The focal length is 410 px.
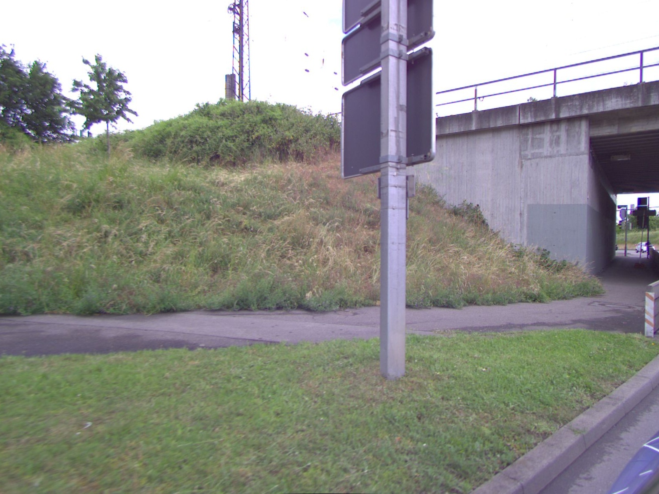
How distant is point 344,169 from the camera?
502cm

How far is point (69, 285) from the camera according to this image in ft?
21.0

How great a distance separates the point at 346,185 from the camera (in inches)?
536

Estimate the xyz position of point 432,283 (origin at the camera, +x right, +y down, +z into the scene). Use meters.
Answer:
(2.36, 0.80, 9.37)

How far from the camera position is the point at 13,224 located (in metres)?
8.52

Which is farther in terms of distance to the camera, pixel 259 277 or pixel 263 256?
pixel 263 256

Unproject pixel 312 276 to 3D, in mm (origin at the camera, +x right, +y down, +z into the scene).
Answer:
(-345, 576, 8418)

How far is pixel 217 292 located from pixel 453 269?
20.5 ft

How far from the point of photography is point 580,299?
32.3 feet

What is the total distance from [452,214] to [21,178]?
44.8ft

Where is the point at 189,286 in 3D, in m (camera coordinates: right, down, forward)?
(-2.54, 0.69, 7.43)

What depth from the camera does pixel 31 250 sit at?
7.54 metres

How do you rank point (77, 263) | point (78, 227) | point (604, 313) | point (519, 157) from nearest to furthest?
point (77, 263)
point (604, 313)
point (78, 227)
point (519, 157)

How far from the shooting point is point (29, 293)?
20.0 ft

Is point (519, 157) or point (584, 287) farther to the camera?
point (519, 157)

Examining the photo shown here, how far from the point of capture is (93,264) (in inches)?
271

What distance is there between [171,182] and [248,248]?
3.48 metres

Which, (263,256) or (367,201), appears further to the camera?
(367,201)

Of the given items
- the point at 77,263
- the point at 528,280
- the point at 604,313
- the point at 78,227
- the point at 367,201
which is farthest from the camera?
the point at 367,201

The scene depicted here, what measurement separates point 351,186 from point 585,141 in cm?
800

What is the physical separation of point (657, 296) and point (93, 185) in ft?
38.2

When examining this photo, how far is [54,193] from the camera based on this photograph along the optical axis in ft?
31.4

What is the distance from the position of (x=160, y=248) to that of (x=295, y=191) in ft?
16.4
